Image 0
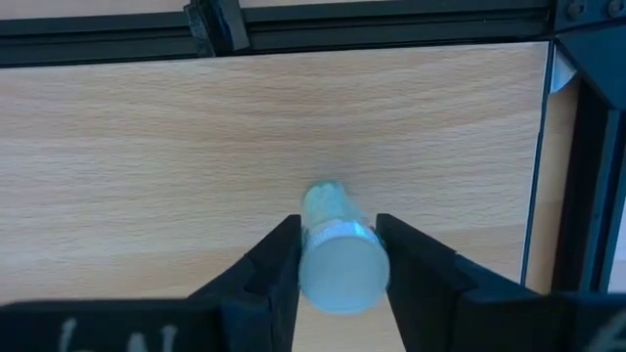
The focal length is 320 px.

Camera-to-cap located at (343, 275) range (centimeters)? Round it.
Approx. 9 centimeters
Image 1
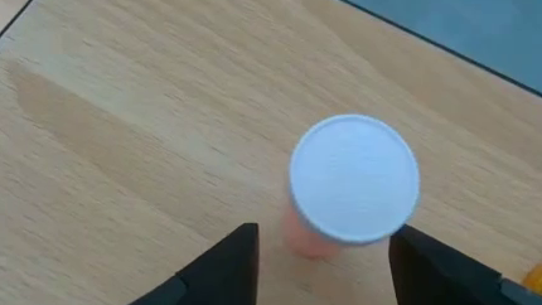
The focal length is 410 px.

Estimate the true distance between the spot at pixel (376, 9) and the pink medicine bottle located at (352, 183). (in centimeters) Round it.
Approx. 129 centimeters
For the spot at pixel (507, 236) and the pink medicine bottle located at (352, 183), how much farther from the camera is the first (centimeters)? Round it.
Approx. 6 centimeters
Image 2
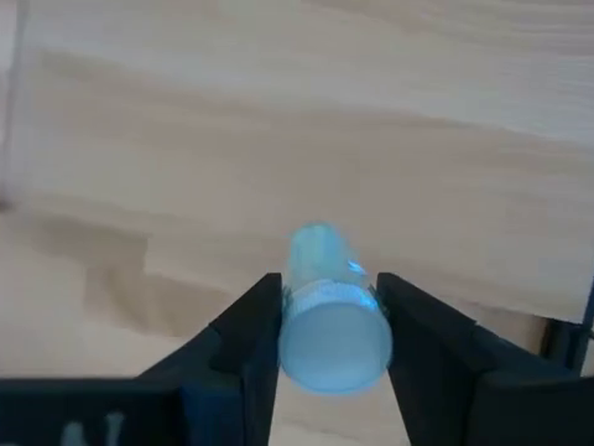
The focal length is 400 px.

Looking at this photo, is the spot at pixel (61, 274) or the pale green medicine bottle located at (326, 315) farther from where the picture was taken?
The spot at pixel (61, 274)
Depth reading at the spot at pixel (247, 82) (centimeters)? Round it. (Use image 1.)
Approx. 15 centimeters
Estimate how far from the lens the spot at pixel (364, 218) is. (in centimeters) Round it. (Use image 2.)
Approx. 26 centimeters
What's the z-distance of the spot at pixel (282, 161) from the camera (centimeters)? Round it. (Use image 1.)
Approx. 14 centimeters
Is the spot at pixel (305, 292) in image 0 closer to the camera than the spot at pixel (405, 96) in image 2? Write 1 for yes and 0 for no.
1
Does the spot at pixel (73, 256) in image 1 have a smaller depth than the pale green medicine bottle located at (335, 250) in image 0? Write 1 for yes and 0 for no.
0
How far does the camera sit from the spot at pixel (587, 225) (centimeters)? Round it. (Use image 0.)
Approx. 19 centimeters
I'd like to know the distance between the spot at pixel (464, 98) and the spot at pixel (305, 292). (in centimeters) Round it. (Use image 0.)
Approx. 10 centimeters
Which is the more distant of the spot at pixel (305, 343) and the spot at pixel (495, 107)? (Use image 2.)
The spot at pixel (495, 107)
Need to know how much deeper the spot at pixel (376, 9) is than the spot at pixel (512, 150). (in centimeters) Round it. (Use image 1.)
Approx. 111 centimeters
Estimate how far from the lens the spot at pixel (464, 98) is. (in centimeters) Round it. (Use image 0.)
Approx. 14 centimeters
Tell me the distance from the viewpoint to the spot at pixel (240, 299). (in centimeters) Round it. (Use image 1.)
Approx. 8 centimeters
